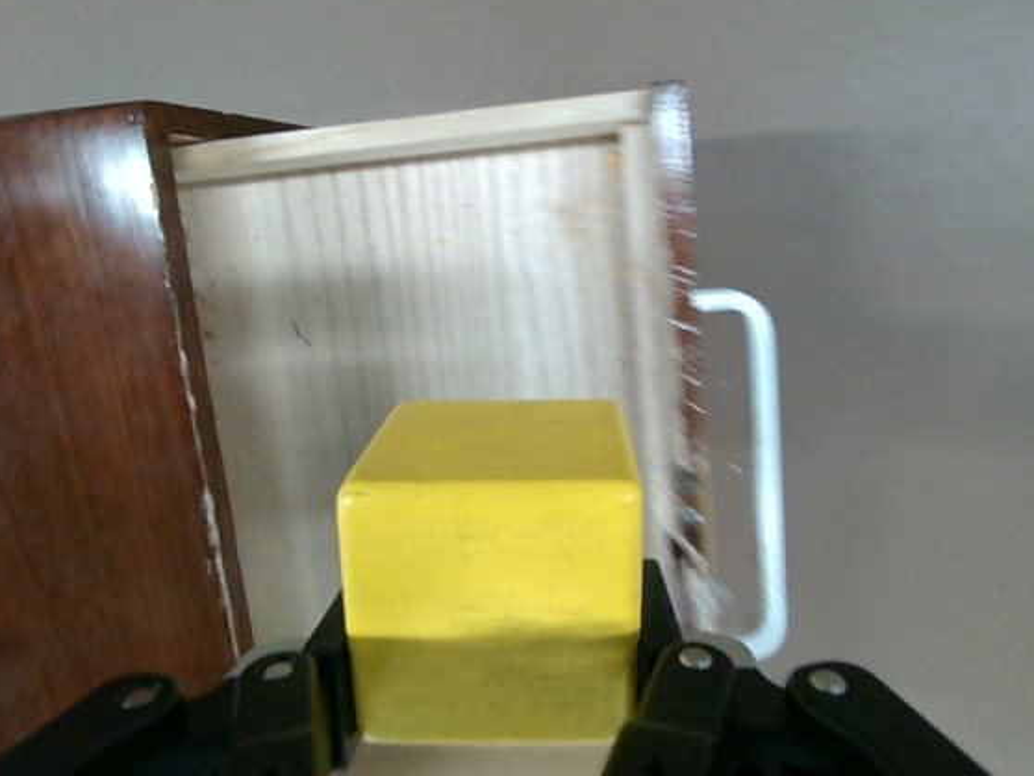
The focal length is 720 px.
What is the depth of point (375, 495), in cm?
11.6
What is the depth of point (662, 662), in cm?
11.4
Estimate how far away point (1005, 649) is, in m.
0.43
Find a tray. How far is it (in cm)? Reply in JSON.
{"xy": [421, 276], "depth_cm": 26.6}
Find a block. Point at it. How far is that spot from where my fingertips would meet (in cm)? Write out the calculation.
Where the fingertips would meet: at (506, 595), depth ≈ 16.4 cm
Block: at (490, 536), depth ≈ 11.6 cm
Forward = object depth − fingertip depth = 11.6 − 16.4 = -4.8 cm
Right of the fingertips ≈ 0.1 cm
Down from the fingertips ≈ -2.7 cm
Total distance = √(forward² + right² + down²) = √((-4.8)² + 0.1² + (-2.7)²) = 5.5 cm
